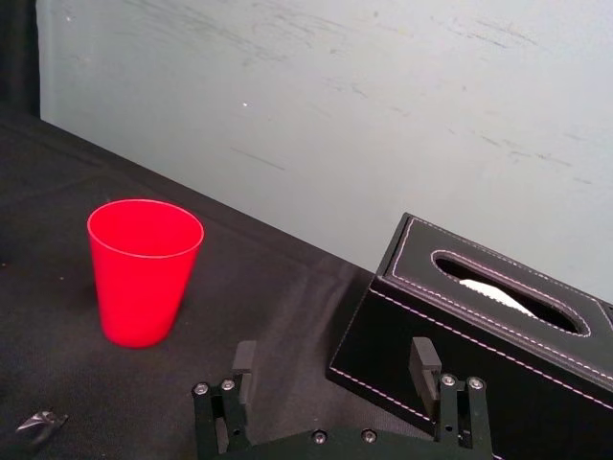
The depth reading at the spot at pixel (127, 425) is 20.5 cm.
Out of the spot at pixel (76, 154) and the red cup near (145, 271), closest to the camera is the red cup near (145, 271).
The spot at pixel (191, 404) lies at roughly 22.6 cm from the camera.
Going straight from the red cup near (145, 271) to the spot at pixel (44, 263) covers 13.9 cm.
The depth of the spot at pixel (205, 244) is 36.9 cm.
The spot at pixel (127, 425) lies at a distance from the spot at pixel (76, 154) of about 35.0 cm.
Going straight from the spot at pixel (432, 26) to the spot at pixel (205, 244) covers 47.3 cm.
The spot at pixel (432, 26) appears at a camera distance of 56.2 cm.
